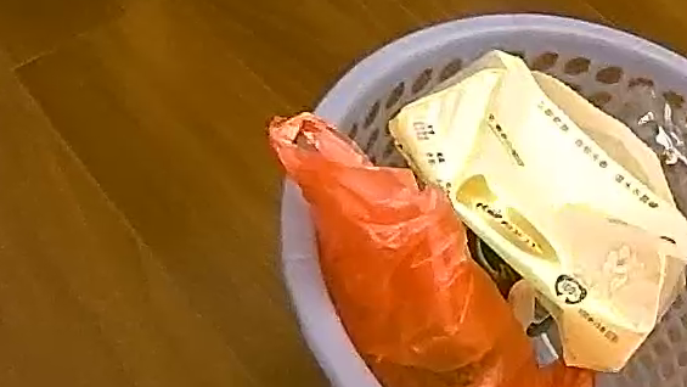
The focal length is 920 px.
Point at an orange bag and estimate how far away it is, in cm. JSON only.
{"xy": [417, 295], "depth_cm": 29.4}
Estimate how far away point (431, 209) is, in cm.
29.3
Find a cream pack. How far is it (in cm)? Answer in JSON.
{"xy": [557, 209], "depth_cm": 31.2}
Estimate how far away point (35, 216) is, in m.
0.558
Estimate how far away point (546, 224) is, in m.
0.309
